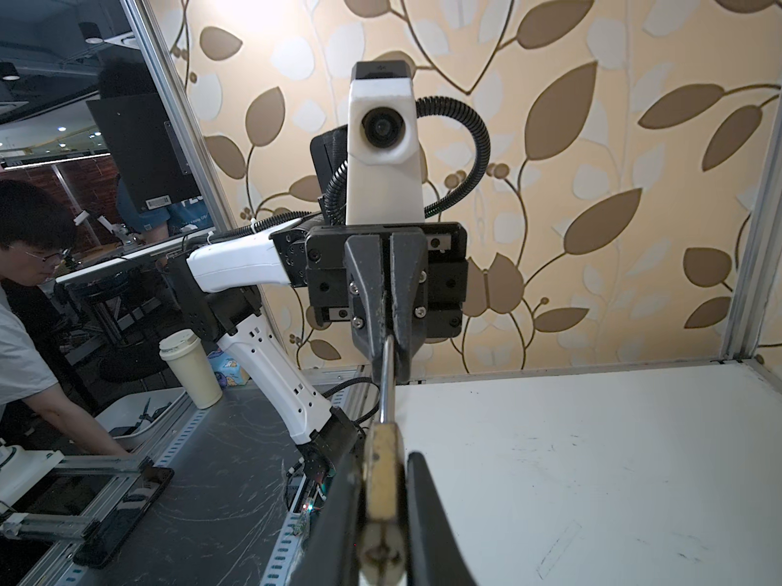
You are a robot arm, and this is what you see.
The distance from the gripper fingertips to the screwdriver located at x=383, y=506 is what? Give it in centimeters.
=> ~1.8 cm.
